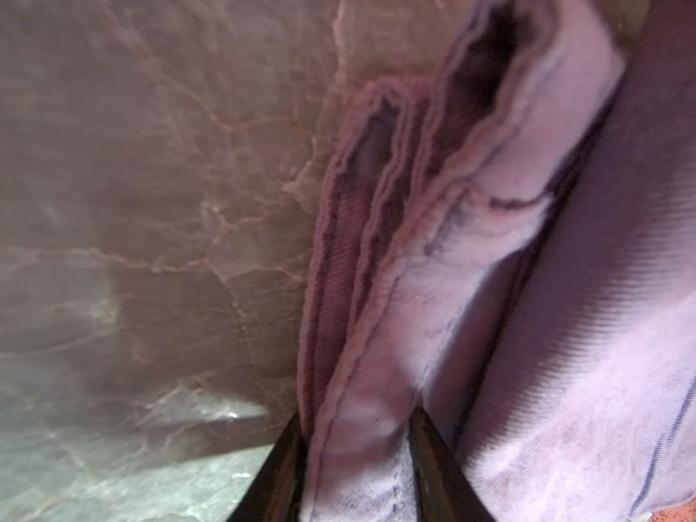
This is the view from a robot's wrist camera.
Q1. How far away does pixel (202, 356) sit from the point where this was shot? Measure in millimetres. A rough figure will do. Just the number.
A1. 75

Q2. Is pixel (362, 476) nearer to the point the photo was taken from than pixel (169, 117)? Answer yes or no.
A2. no

Q3. Distance of pixel (378, 437) from the lens? Measure in millimetres. A rough figure will do. Just the number.
A3. 84

Q4. What distance separates pixel (249, 238) from the camera? Measure in millimetres. A rough figure will do. Just the number.
A4. 68

